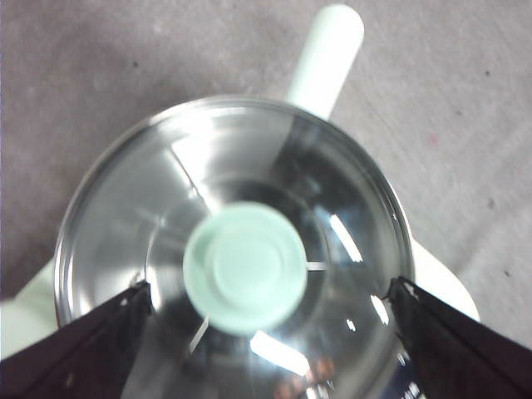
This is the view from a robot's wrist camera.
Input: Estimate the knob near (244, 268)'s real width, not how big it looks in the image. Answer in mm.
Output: Approximately 48 mm
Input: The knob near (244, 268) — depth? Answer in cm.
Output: Approximately 12.7 cm
